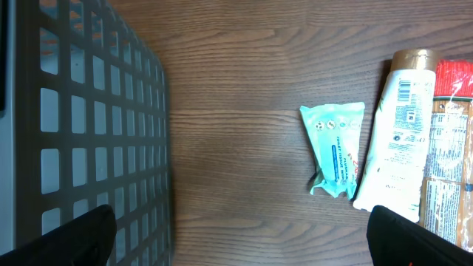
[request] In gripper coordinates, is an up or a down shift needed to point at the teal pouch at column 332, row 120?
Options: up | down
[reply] down
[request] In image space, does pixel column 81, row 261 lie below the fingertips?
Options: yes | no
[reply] yes
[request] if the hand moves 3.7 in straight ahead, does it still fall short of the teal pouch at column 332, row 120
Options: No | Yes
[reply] Yes
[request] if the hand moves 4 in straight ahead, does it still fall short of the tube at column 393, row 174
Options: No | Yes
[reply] Yes
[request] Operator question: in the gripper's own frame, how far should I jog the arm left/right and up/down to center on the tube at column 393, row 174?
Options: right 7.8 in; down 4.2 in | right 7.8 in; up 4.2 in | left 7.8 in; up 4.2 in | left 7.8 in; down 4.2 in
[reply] right 7.8 in; down 4.2 in
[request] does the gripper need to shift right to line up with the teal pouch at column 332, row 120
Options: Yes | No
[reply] Yes
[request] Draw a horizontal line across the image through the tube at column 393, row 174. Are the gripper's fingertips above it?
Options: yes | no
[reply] no
